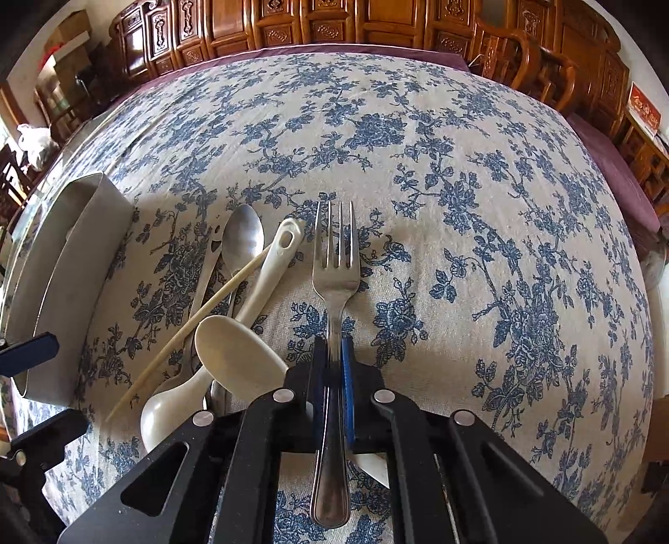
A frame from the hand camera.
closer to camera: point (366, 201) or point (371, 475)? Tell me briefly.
Point (371, 475), I think.
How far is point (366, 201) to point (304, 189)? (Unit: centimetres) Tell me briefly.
Roughly 4.5 centimeters.
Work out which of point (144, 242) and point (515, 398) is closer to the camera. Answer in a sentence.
Point (515, 398) is closer to the camera.
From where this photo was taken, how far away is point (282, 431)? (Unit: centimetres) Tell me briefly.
Around 6.8 centimeters.
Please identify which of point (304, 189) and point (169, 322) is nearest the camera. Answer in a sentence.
The closer one is point (169, 322).
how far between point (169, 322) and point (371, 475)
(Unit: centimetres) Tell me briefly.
Close to 14.5 centimeters.
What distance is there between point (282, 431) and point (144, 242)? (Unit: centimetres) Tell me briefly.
Best guess: 18.7 centimeters.
